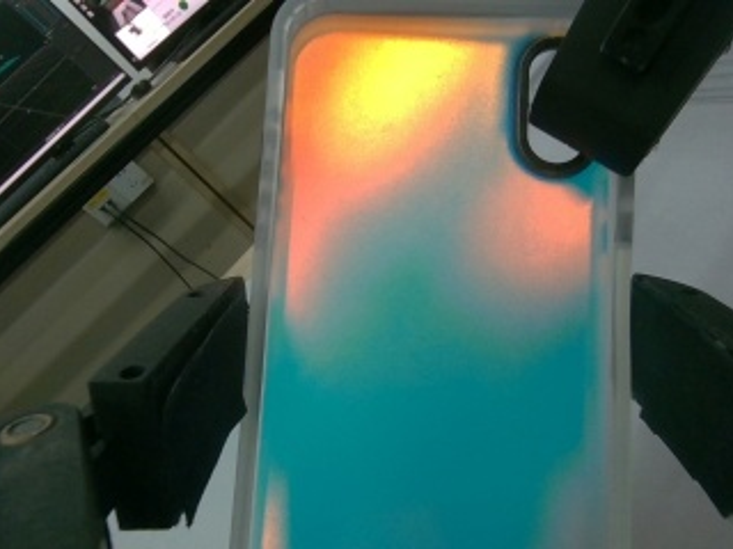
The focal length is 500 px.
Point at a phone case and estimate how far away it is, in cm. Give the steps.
Position in the image: (431, 325)
Edge pixels: (255, 274), (612, 274)
Span in the image = 612 - 255 = 357 px
True span ≈ 6.5 cm
Distance from the camera = focal length · true span / span in the image = 500 · 6.5 / 357 = 9.1 cm
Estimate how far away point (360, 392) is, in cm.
8.7
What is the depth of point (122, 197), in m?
1.261
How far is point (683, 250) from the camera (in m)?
0.190
